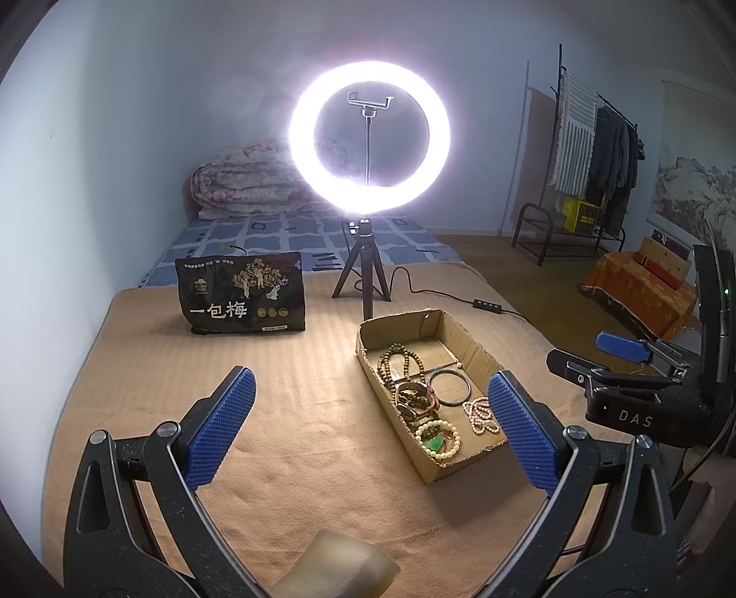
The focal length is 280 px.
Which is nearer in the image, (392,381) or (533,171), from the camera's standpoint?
(392,381)

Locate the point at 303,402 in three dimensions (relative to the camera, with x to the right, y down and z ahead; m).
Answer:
(-0.094, 0.161, 0.378)

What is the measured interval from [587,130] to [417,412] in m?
2.364

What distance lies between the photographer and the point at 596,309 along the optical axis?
1.303m

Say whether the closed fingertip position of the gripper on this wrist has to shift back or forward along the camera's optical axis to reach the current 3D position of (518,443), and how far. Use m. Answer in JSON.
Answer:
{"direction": "back", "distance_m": 0.052}

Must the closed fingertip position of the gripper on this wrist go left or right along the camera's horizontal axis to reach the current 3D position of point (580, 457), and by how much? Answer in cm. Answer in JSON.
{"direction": "right", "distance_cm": 6.0}

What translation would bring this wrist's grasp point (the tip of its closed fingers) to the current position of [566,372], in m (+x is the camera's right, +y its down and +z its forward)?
(0.134, 0.021, 0.023)

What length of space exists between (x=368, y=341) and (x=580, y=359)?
0.352 metres

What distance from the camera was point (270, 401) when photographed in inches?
14.60

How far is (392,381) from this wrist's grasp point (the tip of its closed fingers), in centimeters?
29.6

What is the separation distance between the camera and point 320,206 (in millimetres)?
1231

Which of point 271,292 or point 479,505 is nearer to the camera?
point 479,505

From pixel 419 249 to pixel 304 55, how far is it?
1264mm

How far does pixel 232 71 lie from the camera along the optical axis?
1.044 meters

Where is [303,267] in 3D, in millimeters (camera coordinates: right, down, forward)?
(-179, -63, 765)

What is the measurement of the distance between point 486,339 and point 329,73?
0.558m

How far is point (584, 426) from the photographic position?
0.335m

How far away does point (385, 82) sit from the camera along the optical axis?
358 mm

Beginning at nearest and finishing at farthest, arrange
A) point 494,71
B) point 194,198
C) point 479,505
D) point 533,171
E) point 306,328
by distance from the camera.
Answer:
point 479,505 → point 306,328 → point 194,198 → point 494,71 → point 533,171

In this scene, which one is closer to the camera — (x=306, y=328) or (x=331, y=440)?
(x=331, y=440)

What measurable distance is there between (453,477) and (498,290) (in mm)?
1285

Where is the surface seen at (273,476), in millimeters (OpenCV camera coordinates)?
(-115, 224, 272)

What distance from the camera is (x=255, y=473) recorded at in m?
0.272

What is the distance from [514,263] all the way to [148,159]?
2.033 meters

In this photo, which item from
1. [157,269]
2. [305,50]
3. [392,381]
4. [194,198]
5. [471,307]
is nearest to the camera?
[392,381]

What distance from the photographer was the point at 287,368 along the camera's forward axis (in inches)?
17.00

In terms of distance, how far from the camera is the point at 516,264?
67.99 inches
